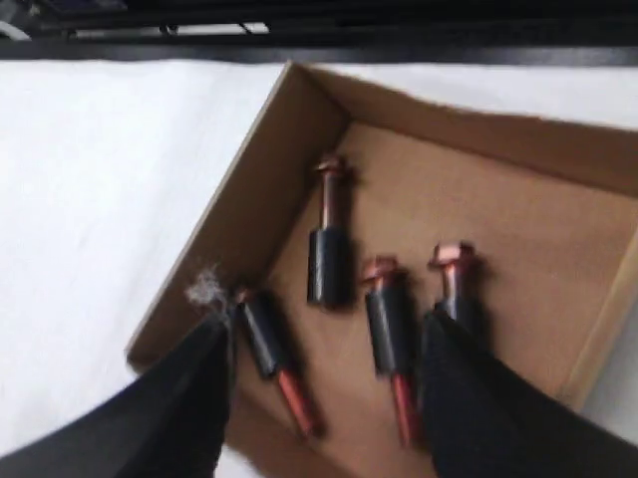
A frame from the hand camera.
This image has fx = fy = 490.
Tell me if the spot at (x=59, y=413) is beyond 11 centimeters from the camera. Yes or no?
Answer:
yes
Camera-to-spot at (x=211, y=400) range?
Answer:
approximately 10.1 centimeters
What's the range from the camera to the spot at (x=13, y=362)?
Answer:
approximately 31.4 centimeters
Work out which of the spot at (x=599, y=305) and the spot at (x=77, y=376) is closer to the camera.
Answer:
the spot at (x=599, y=305)
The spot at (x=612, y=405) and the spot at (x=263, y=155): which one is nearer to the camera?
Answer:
the spot at (x=612, y=405)
